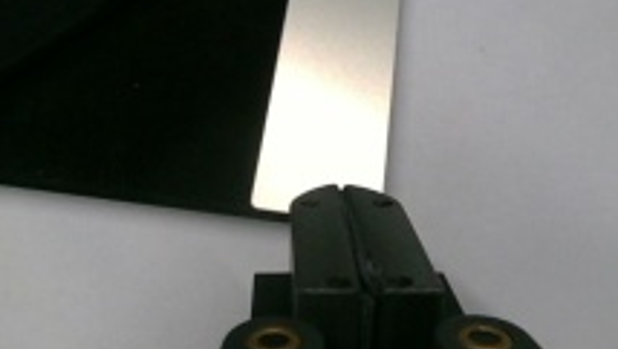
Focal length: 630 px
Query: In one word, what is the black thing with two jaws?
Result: Gripper
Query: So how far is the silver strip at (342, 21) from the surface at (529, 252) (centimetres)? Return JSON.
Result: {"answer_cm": 7.5}
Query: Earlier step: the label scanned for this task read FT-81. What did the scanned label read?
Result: It read FT-81.
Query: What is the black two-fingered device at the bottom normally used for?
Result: It is used for gripping and holding objects.
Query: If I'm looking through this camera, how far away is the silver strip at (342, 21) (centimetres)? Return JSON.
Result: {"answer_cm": 16.6}
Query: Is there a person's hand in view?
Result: No, there is no hand in view.
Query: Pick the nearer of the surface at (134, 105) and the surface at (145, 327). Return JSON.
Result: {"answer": "surface at (145, 327)"}
